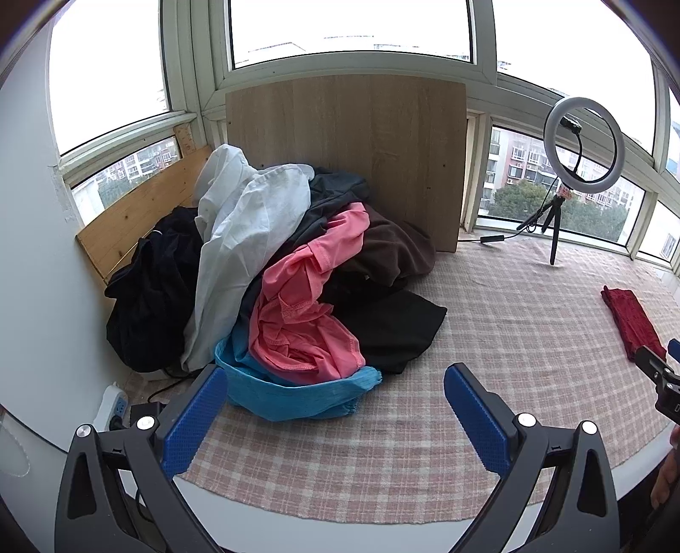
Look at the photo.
How far off is the spot at (220, 264) from whoever took this picture?
Answer: The spot at (220, 264) sits about 0.296m away.
Please report the distance between the lens and the spot at (434, 491).
Answer: Approximately 0.233m.
Please tell me the depth of the spot at (383, 287) as seen from the camera.
Answer: Roughly 0.388m.
Compared with the spot at (328, 122), is the spot at (415, 326) farther from the camera?
Answer: no
How far into the scene is the spot at (329, 313), counting from the camera?
Answer: It's about 0.368m away.
How far do you reckon the spot at (434, 491) is from the spot at (329, 313)?
Answer: 0.287m
Work out how far the spot at (328, 122) is from the spot at (383, 287).
Answer: Best guess: 0.374m.
How much distance separates the camera from the spot at (434, 90)?
Answer: Somewhere near 0.411m.
